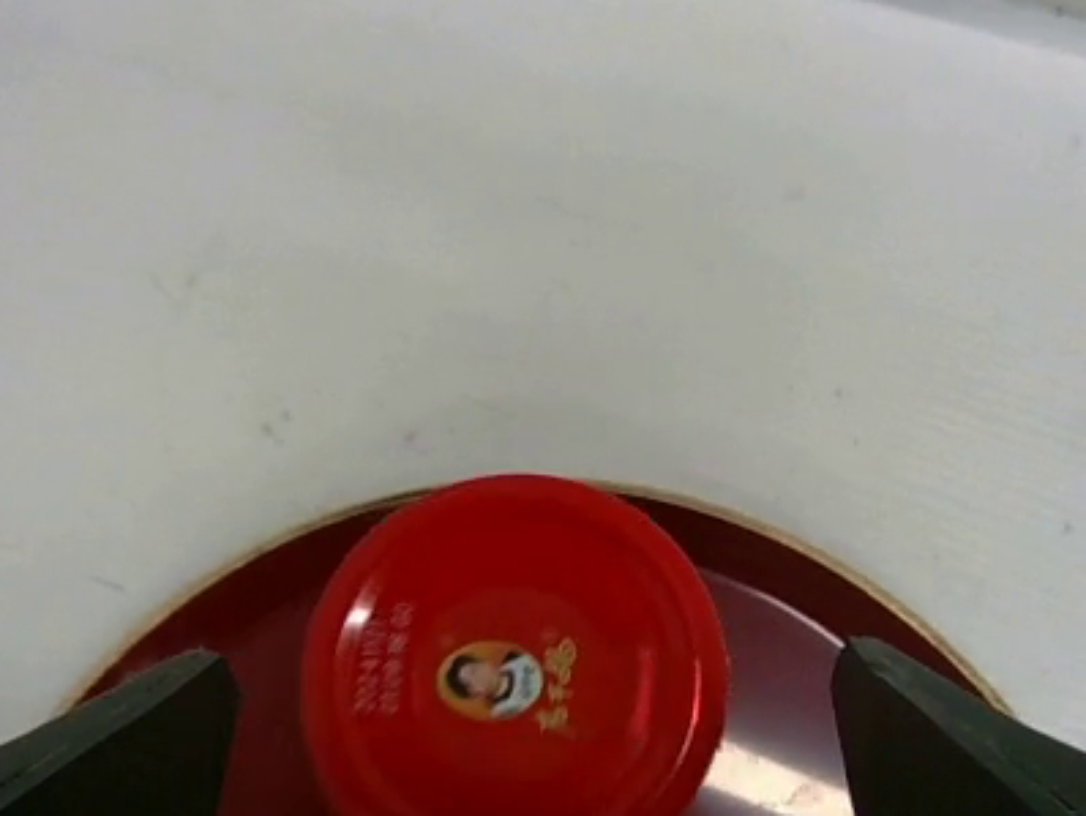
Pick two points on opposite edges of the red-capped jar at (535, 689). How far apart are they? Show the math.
Physical size ≈ 6.4 cm
Edges: (304, 689), (724, 689)
Size in pixels = 724 - 304 = 420 px
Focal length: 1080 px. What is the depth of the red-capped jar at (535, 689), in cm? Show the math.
Distance from the camera = focal length × physical size / size in pixels = 1080 × 6.4 / 420 = 16.5 cm
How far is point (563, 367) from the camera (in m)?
0.327
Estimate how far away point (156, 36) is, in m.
0.370
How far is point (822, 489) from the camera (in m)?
0.313
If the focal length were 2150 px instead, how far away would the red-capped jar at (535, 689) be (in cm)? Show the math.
Distance from the camera = focal length × physical size / size in pixels = 2150 × 6.4 / 420 = 32.8 cm
